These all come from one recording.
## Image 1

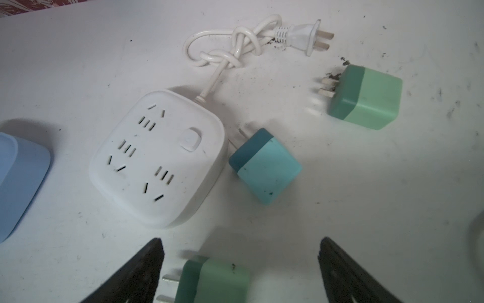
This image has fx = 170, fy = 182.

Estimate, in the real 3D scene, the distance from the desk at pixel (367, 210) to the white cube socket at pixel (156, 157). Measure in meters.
0.173 metres
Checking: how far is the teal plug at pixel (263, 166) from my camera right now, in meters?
0.128 metres
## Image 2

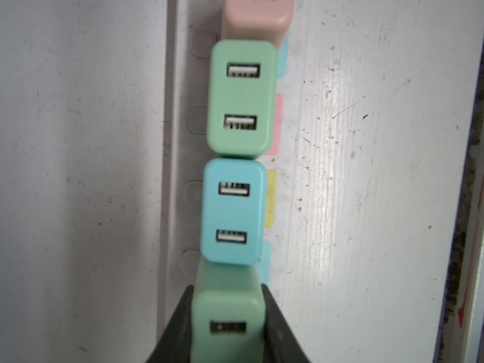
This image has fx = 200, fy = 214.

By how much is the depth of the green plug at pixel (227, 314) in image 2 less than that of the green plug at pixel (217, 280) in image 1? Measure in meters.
0.039 metres
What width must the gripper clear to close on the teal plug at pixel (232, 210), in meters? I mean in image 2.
0.025 metres
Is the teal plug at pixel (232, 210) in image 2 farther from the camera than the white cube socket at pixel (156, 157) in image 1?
no
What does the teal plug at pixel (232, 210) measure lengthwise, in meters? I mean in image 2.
0.040 metres
